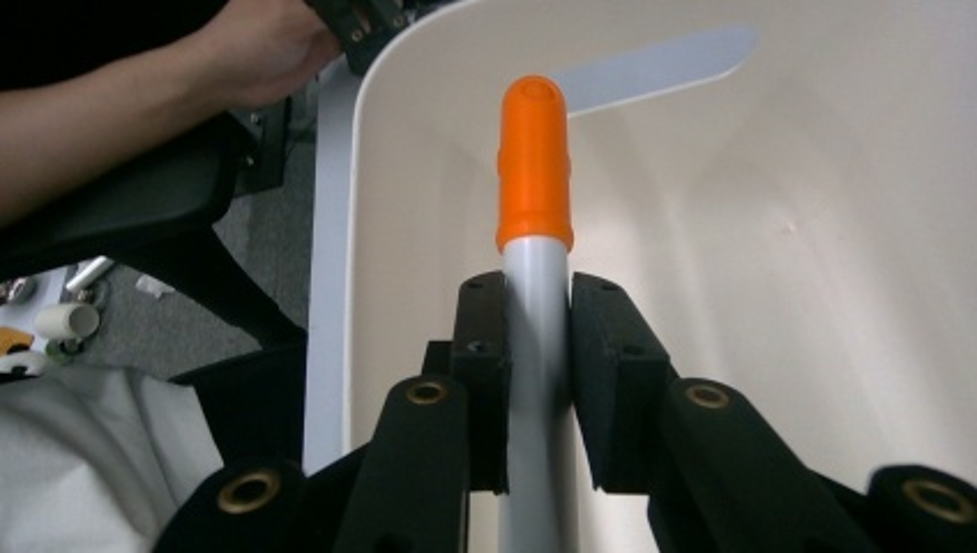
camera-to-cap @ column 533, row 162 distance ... 4.5 inches.
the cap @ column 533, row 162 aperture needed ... 0.7 inches.
